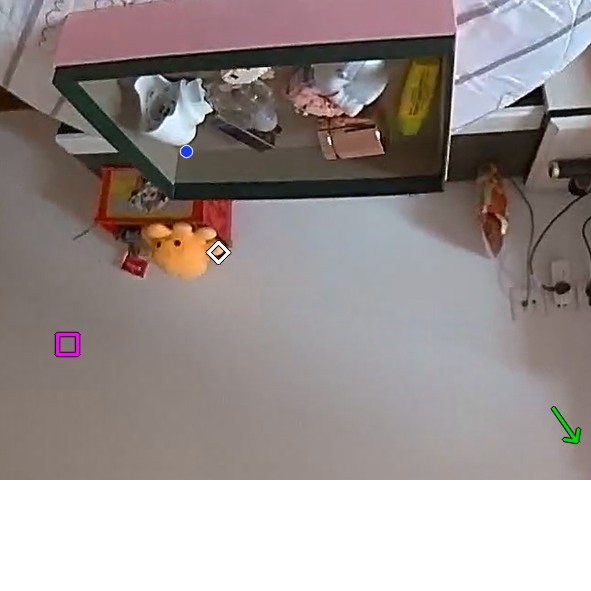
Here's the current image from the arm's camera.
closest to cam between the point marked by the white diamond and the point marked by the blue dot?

point marked by the blue dot

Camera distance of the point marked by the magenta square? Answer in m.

1.61

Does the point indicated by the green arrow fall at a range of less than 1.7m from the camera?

Yep.

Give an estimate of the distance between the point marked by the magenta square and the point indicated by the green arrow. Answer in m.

1.41

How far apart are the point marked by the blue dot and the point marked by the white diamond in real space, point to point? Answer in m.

0.87

